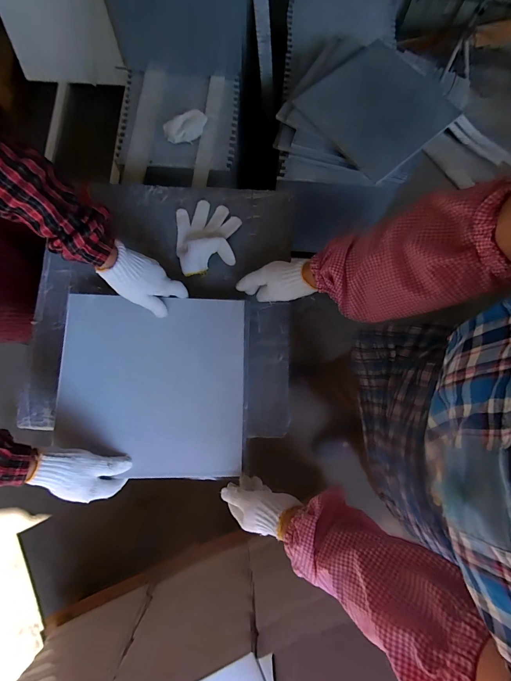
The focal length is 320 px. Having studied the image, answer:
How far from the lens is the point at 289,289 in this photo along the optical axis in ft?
1.672

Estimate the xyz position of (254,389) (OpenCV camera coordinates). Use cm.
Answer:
(-0.2, 9.1, 58.1)

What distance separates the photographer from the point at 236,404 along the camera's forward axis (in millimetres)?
574

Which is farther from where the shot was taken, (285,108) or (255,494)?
(285,108)

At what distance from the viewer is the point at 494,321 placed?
0.733ft

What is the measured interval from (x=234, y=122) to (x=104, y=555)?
64.57 inches

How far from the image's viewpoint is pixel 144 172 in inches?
34.33

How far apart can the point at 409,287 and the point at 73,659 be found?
128.0 centimetres

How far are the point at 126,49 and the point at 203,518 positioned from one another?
1.770m

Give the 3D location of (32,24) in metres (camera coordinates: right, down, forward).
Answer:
(-0.891, -1.267, 1.263)

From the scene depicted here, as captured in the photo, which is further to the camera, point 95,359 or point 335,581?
point 95,359

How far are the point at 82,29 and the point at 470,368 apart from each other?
1.909 meters

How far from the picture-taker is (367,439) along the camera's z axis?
2.159 ft

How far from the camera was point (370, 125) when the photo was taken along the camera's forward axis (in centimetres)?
81.0

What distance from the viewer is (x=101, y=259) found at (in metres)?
0.457

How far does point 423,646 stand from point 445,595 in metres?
0.043

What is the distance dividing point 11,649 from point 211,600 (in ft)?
3.191

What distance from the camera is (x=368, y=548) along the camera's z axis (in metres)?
0.340

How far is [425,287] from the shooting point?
36.6 cm

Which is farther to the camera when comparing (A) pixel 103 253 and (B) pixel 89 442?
(B) pixel 89 442

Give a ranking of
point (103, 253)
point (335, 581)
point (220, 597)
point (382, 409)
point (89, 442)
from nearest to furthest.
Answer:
point (335, 581) → point (103, 253) → point (89, 442) → point (382, 409) → point (220, 597)

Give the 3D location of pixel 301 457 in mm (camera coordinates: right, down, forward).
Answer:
(168, 426, 1153)

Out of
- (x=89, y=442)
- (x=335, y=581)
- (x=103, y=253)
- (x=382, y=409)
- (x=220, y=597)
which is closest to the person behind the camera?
(x=335, y=581)
